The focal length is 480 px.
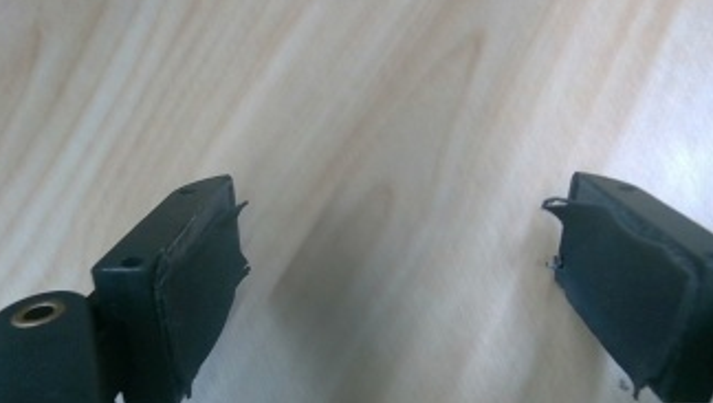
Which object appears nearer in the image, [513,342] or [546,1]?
[513,342]

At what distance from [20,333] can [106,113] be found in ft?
0.310

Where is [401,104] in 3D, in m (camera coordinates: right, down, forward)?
(0.012, -0.026, 0.127)

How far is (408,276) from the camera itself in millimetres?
112

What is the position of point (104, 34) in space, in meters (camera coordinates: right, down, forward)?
(-0.079, -0.052, 0.153)

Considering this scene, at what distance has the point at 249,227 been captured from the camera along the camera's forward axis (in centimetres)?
12.3

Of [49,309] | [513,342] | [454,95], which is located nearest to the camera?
[49,309]

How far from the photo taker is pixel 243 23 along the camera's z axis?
146 millimetres

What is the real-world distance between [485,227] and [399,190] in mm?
23

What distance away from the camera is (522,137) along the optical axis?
11.9 centimetres

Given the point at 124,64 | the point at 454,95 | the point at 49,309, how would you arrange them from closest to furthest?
the point at 49,309, the point at 454,95, the point at 124,64

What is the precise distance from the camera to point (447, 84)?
5.01 inches

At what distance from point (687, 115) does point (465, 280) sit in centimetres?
6.8

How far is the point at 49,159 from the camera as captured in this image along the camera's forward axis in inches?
5.52

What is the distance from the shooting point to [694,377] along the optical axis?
0.223 feet

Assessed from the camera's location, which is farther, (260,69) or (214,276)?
(260,69)

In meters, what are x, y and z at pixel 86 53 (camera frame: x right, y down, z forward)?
(-0.084, -0.046, 0.152)

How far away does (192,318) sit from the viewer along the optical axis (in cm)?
7.9

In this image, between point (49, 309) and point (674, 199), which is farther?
point (674, 199)

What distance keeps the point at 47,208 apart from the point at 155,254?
0.277ft

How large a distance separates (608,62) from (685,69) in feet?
0.060

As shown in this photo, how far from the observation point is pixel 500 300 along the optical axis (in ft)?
0.349
